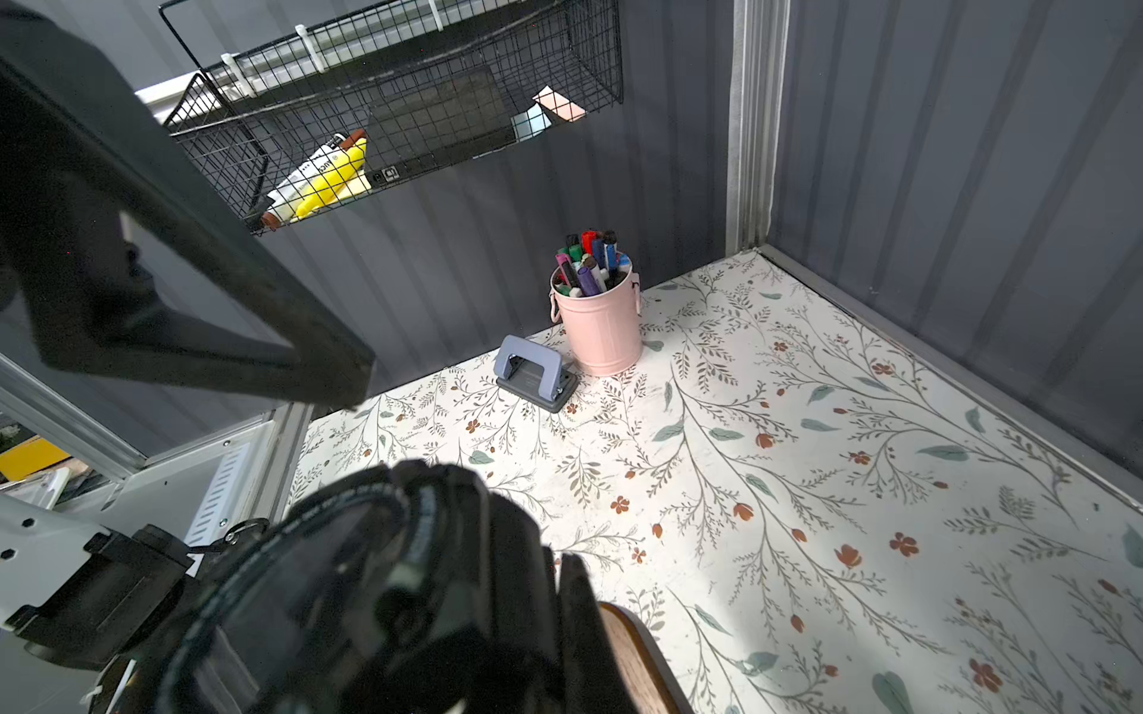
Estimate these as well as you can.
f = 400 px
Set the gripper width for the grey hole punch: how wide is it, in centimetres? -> 6.8
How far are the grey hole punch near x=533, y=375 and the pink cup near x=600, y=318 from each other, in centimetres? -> 12.0
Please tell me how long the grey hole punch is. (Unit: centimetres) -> 11.1
